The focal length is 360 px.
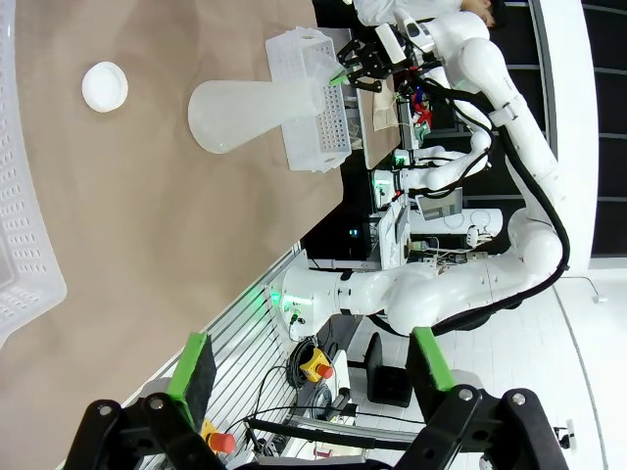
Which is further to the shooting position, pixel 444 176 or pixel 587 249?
pixel 587 249

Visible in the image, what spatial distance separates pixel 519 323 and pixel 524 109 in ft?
12.00

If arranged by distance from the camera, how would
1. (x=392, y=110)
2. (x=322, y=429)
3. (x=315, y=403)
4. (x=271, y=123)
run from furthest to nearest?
1. (x=392, y=110)
2. (x=315, y=403)
3. (x=322, y=429)
4. (x=271, y=123)

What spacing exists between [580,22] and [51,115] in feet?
17.69

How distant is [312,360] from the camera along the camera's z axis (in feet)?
3.28

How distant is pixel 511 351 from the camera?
3063 millimetres

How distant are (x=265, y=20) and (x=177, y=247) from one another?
48.8 centimetres

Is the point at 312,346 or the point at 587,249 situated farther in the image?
the point at 587,249

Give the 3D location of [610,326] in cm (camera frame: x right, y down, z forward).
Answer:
(335.3, 95.5, 288.5)

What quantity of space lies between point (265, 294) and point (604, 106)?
512.4cm

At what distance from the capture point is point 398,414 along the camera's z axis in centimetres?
263.2

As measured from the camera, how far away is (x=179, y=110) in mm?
411

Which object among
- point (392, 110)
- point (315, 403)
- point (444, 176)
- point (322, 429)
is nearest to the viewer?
point (322, 429)

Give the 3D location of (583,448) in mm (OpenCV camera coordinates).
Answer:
(2058, 1575, 1769)

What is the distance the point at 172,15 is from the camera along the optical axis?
379 mm

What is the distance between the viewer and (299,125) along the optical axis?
0.65 metres

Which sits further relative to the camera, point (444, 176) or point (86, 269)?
point (444, 176)

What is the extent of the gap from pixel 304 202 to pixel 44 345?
59.0 centimetres

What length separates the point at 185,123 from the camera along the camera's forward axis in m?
0.42

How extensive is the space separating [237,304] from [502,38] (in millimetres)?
5160

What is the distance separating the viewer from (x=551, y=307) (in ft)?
11.50

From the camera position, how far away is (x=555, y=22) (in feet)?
10.43

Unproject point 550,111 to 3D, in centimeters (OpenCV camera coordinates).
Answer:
(319.8, -175.6, 379.4)
